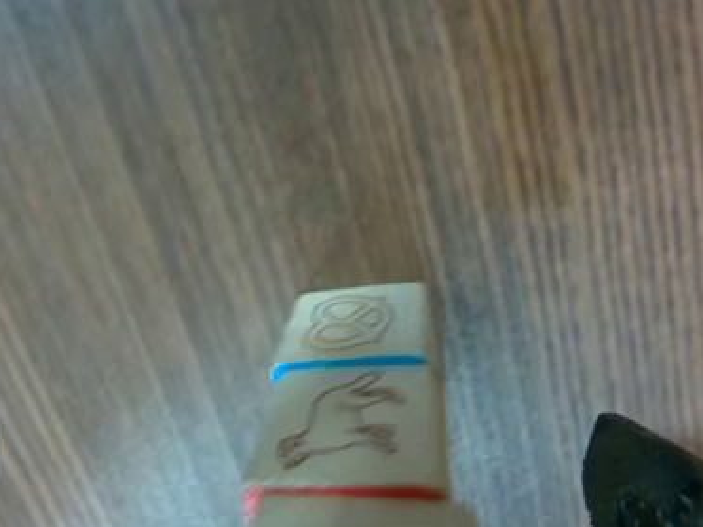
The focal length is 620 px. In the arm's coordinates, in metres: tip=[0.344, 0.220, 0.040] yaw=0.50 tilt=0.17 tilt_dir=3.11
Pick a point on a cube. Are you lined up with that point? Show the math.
Cube: at (356, 326)
Where the gripper would land: (287, 444)
Error right in the image ≈ 0.009 m
Error up in the image ≈ 0.003 m
Image right, in the arm's axes = (cos(yaw), sin(yaw)) = (cos(0.50), sin(0.50)) = (0.878, 0.479)
Image up, in the arm's axes = (-sin(yaw), cos(yaw)) = (-0.479, 0.878)
Move = error right × image right + error up × image up = 0.009 × (0.878, 0.479) + 0.003 × (-0.479, 0.878) = (0.006, 0.007) m
New position = tip + move = (0.344, 0.220) + (0.006, 0.007) = (0.350, 0.227) m
Distance to move = √(0.006² + 0.007²) = 0.009 m
Lined up (within 0.02 m)? 0.009 < 0.02, so yes
